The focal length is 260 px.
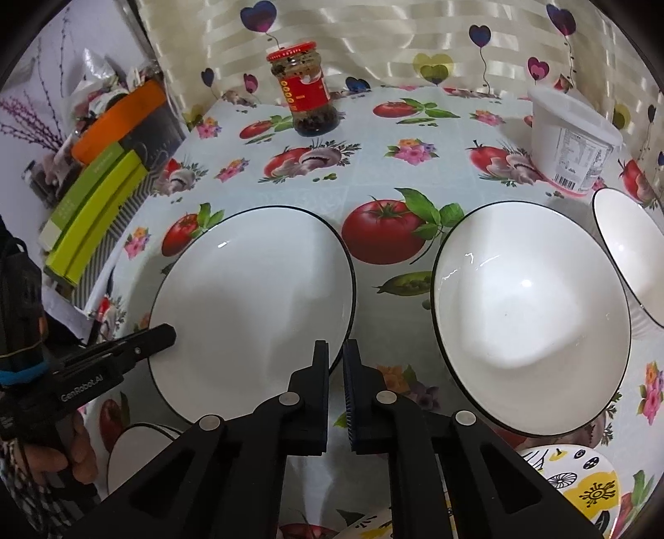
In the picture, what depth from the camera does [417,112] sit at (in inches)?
11.75

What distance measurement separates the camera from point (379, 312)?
0.544 feet

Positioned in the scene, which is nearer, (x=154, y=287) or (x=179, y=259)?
(x=179, y=259)

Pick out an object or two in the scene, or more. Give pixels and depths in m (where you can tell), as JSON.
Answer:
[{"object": "yellow patterned plate", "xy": [572, 485]}, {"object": "red-lidded jar", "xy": [307, 95], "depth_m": 0.262}, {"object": "white tub", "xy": [568, 145]}, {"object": "small white dish", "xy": [137, 452]}]

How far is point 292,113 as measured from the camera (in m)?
0.293

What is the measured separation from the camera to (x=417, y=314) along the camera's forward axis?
15.8 cm

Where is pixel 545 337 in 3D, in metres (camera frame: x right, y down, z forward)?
(0.144, 0.037, 0.123)

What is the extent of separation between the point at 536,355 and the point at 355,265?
147mm

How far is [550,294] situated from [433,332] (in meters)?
0.096

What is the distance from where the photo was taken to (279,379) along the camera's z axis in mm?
152

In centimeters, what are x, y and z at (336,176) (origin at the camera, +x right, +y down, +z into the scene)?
(0.5, -11.1, 25.1)

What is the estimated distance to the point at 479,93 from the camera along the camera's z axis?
0.311m

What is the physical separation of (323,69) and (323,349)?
479mm

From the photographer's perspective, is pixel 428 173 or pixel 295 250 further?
pixel 428 173

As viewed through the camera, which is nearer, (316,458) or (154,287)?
(316,458)

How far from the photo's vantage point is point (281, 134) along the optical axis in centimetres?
34.8

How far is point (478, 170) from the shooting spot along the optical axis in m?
0.211

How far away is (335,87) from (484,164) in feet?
1.124
